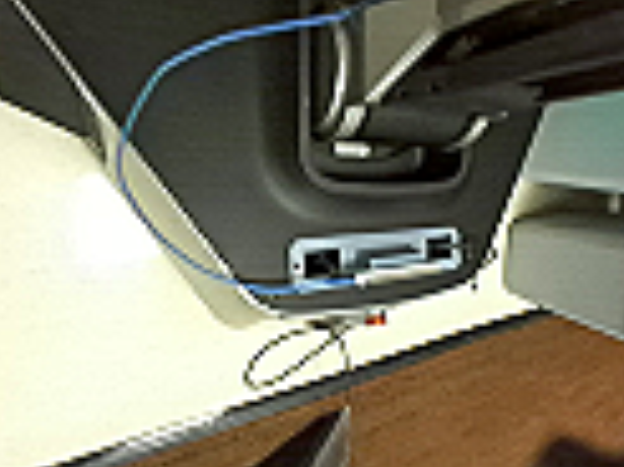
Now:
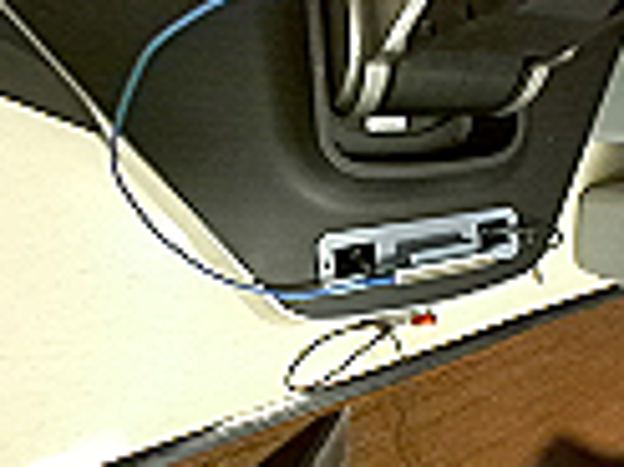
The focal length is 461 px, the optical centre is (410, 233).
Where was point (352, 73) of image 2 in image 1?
[334, 110]
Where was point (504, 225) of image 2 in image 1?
[448, 242]
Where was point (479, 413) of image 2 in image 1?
[413, 426]
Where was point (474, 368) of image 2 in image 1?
[410, 381]
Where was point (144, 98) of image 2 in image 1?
[151, 112]
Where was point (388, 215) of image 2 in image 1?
[352, 226]
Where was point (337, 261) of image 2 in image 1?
[306, 263]
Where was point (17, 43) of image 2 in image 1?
[42, 55]
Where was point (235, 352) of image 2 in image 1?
[183, 359]
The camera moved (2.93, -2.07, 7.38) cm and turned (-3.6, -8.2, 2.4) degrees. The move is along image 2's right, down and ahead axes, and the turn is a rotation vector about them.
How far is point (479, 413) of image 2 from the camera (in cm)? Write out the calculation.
Match in image 1: (413, 426)
Lens distortion: small
With the camera's turn undone = (413, 426) rotated by (3.6, 8.2, -2.4) degrees = (486, 393)
Shift in y = 393 - 413 = -20 px
Pixels from centre = 393 - 233 = 160 px
Depth = (focal length × move down - pixels from centre × move ahead) / shift = (461 × (-2.07) - 160 × 7.38) / (-20) = (-954.27 - 1180.8) / (-20) = -2135.07 / (-20) = 106.8 cm
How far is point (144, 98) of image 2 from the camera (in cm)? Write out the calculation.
Match in image 1: (151, 112)
Lens distortion: small
With the camera's turn undone = (151, 112) rotated by (3.6, 8.2, -2.4) degrees = (223, 99)
Shift in x = 223 - 144 = 79 px
Pixels from centre = 223 - 410 = -187 px
Depth = (focal length × move right - pixels from centre × move ahead) / shift = (461 × 2.93 - (-187) × 7.38) / 79 = (1350.73 - (-1380.06)) / 79 = 2730.79 / 79 = 34.6 cm
